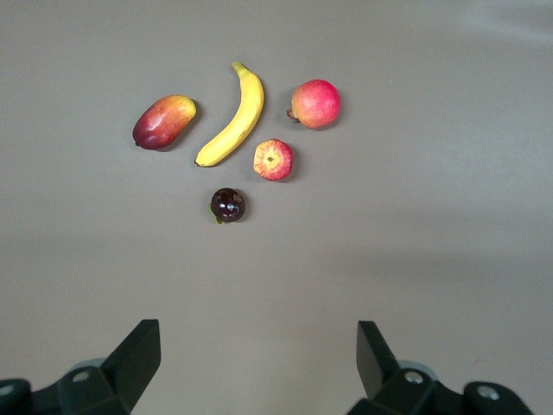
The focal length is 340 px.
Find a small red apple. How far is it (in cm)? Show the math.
Position in the image: (273, 157)
Endpoints: (273, 138), (273, 181)
Size in the image = 181 − 138 = 43 px
True size ≈ 6.8 cm
Distance from the camera = focal length × true size ÷ size in the image = 340 × 6.8 ÷ 43 = 53.8 cm
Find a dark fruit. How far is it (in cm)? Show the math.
Position in the image: (227, 207)
Endpoints: (210, 205), (244, 205)
Size in the image = 244 − 210 = 34 px
True size ≈ 5.9 cm
Distance from the camera = focal length × true size ÷ size in the image = 340 × 5.9 ÷ 34 = 59.0 cm
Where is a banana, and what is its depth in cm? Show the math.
Position in the image: (235, 133)
Endpoints: (217, 162), (252, 73)
Size in the image = √((252 − 217)² + (162 − 73)²) = 96 px
True size ≈ 16.3 cm
Distance from the camera = focal length × true size ÷ size in the image = 340 × 16.3 ÷ 96 = 57.7 cm
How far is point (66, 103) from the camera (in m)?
0.624
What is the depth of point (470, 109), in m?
0.562
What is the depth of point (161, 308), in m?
0.655
